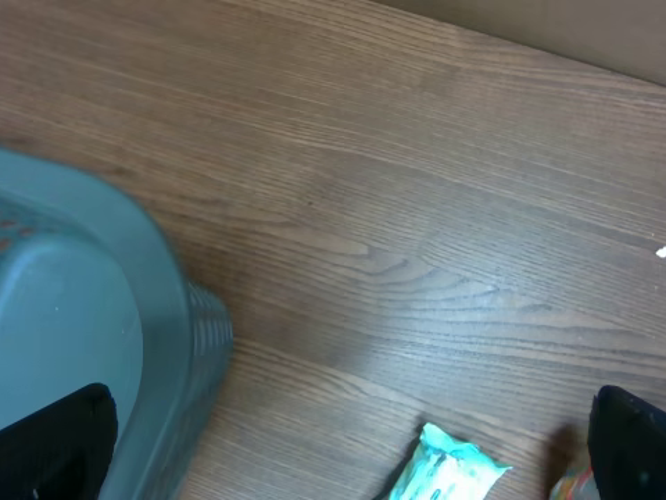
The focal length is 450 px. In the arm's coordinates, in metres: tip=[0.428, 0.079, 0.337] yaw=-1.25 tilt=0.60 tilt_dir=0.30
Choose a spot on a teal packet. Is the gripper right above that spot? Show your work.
Teal packet: pixel (450, 472)
Where the gripper would land: (339, 338)
Gap right in the image ≈ 0.096 m
Gap up in the image ≈ -0.110 m
Image right, in the arm's axes = (cos(yaw), sin(yaw)) = (cos(-1.25), sin(-1.25)) = (0.315, -0.949)
Image up, in the arm's axes = (-sin(yaw), cos(yaw)) = (0.949, 0.315)
Move = gap right × image right + gap up × image up = 0.096 × (0.315, -0.949) + (-0.110) × (0.949, 0.315) = (-0.074, -0.126) m
Goal = tip + move = (0.428, 0.079) + (-0.074, -0.126) = (0.354, -0.047) m
Length of the move = √((-0.074)² + (-0.126)²) = 0.146 m
Lined up (within 0.02 m)? 0.146 ≥ 0.02, so no
